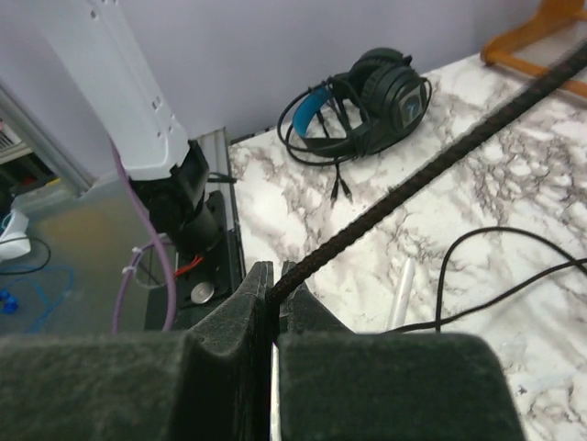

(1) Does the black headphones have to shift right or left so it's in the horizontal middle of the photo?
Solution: Left
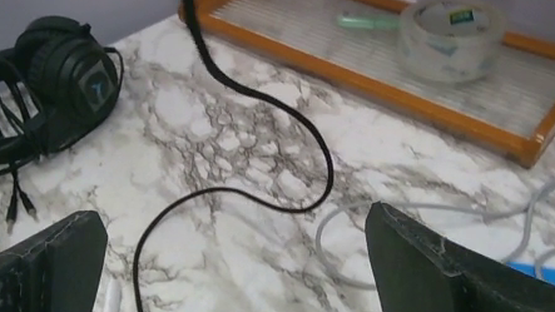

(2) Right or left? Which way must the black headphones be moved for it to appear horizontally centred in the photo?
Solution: Right
